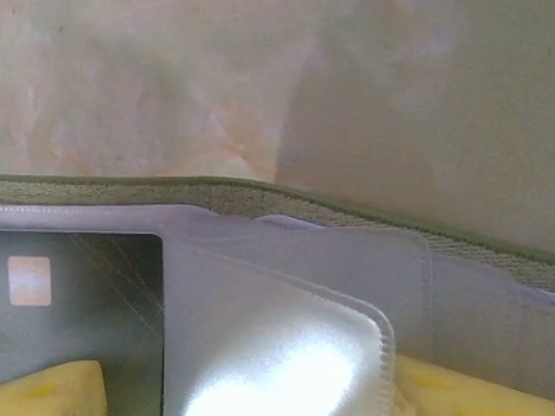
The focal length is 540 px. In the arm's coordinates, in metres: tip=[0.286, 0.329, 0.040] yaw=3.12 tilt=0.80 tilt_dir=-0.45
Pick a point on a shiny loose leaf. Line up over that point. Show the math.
Shiny loose leaf: at (276, 380)
Going straight down, the gripper lands at: (239, 381)
Offset right in the picture ≈ 0.008 m
Offset up in the picture ≈ 0.002 m
Picture right, in the arm's axes = (cos(yaw), sin(yaw)) = (cos(3.12), sin(3.12)) = (-1.000, 0.022)
Picture up, in the arm's axes = (-sin(yaw), cos(yaw)) = (-0.022, -1.000)
Move = offset right × picture right + offset up × picture up = 0.008 × (-1.000, 0.022) + 0.002 × (-0.022, -1.000) = (-0.008, -0.002) m
New position = tip + move = (0.286, 0.329) + (-0.008, -0.002) = (0.278, 0.327) m
Length of the move = √((-0.008)² + (-0.002)²) = 0.008 m
Lined up before the move (within 0.02 m)? 0.008 < 0.02, so yes
